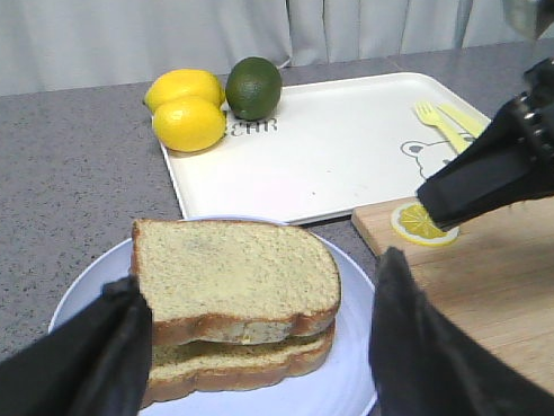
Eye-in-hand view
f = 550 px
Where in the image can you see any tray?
(328,151)
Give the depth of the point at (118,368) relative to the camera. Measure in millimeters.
95
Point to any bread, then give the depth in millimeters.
(232,275), 366 mm
